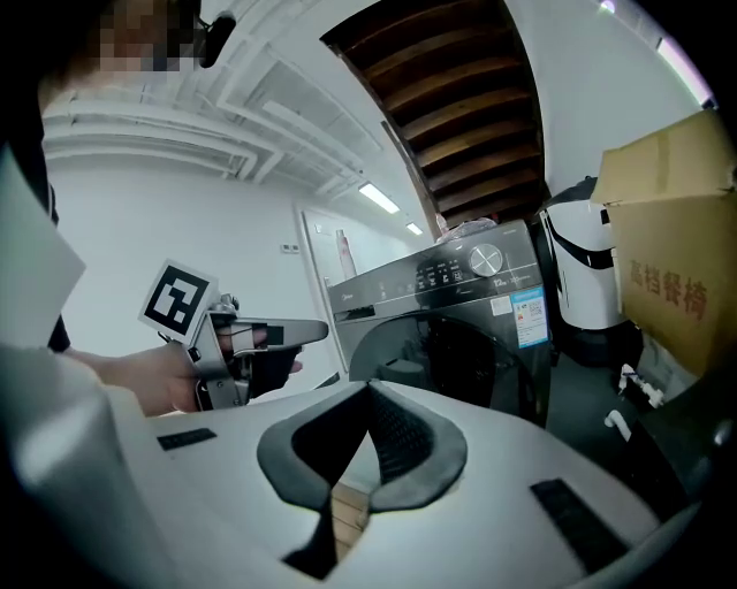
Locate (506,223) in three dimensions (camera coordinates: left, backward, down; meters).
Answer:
(-0.266, -0.278, -0.144)

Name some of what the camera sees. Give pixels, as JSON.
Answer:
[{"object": "door", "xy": [449, 358]}]

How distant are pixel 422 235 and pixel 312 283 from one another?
4.190 metres

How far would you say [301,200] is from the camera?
6.125ft

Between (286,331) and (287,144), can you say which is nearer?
(286,331)

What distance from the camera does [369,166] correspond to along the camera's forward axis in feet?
6.584

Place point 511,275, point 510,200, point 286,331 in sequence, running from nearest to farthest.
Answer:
point 286,331 < point 511,275 < point 510,200

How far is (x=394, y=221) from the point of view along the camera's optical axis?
13.007 feet

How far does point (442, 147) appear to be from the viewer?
113.3 centimetres

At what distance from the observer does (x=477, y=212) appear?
5.428 feet

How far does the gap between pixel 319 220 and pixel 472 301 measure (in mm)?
2184

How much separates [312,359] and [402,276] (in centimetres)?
146.8

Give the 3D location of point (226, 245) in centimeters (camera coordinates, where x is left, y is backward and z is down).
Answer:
(114.9, -110.7, -40.3)

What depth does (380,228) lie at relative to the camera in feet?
11.688

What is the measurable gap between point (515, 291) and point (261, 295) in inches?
61.74

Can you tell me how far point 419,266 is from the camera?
0.379 m

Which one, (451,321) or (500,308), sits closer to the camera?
(500,308)

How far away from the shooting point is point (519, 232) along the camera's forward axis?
26.3cm
